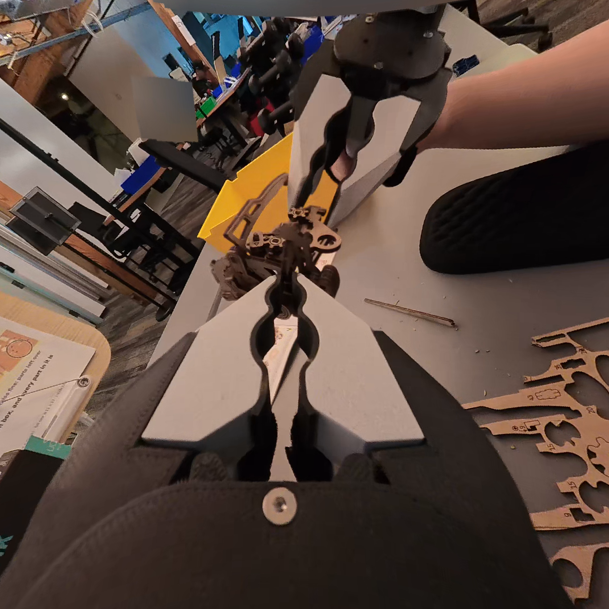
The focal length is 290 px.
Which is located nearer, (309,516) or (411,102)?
(309,516)

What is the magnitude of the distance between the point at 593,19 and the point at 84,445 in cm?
258.4

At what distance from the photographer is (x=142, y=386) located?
7.5 cm

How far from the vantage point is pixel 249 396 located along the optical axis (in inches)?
2.89

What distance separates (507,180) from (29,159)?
5.931 m

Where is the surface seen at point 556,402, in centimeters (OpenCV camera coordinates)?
(16.4, 6.4, 20.1)

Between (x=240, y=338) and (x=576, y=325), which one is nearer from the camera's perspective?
(x=240, y=338)

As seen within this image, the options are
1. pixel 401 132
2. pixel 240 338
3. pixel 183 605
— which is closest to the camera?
pixel 183 605

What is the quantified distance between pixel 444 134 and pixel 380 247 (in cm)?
14.1

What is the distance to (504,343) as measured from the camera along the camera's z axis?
0.797 ft

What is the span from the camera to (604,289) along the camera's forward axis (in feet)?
0.744

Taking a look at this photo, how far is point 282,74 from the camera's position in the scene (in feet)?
3.009

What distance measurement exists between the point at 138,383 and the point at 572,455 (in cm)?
24.3

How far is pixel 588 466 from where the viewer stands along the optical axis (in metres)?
0.177

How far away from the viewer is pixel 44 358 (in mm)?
331

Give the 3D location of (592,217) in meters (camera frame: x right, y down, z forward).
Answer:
(0.226, -0.069, 0.243)

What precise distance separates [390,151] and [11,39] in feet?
19.333

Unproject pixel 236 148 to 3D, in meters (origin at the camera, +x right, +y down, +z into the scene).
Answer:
(-1.041, -2.354, 4.349)

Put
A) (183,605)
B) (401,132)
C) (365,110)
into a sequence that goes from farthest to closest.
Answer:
(365,110), (401,132), (183,605)

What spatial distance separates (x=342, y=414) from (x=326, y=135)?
0.177 m

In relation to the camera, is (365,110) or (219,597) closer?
(219,597)

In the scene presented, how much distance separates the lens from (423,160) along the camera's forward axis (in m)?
0.450

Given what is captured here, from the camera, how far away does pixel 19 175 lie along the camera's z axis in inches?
152.36
